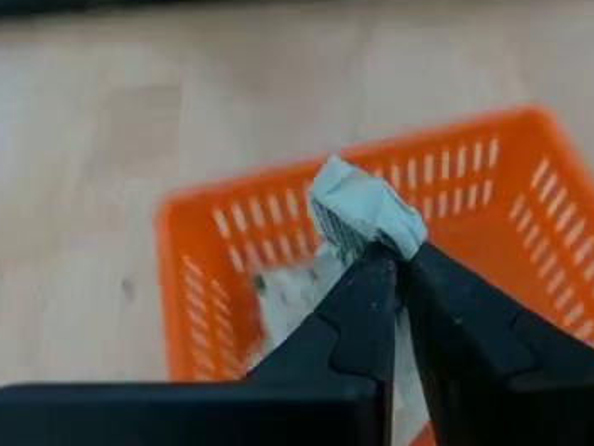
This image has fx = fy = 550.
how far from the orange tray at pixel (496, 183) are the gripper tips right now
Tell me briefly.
roughly 13.5 cm

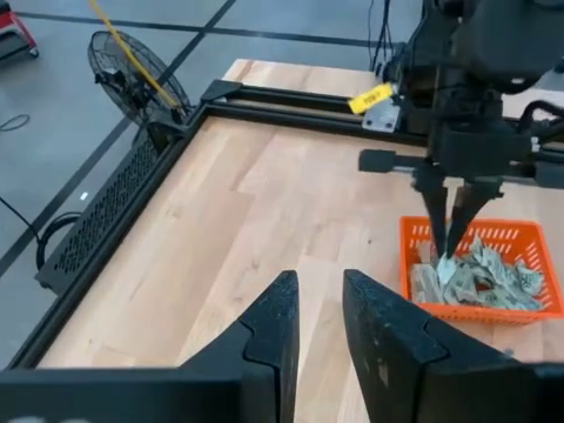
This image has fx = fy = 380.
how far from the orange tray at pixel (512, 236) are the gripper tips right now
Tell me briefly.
roughly 41.4 cm

